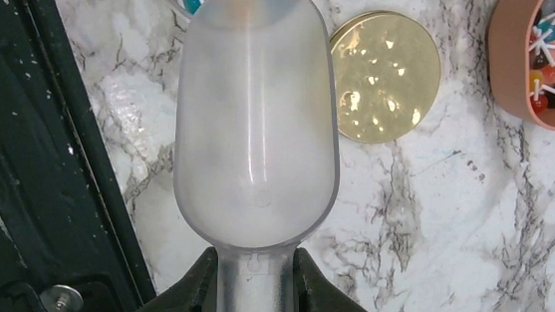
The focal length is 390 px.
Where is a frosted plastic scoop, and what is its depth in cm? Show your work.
Position in the image: (255, 111)
Endpoints: (179, 207), (331, 207)
Size in pixels = 331 - 179 = 152 px
Physical size ≈ 5.1 cm
Distance from the camera = focal length × physical size / size in pixels = 390 × 5.1 / 152 = 13.1 cm
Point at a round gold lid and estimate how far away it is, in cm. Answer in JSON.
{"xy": [385, 76], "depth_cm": 25.3}
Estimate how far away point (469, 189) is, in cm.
31.7
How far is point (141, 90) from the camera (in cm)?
24.2
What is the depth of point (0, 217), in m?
0.259
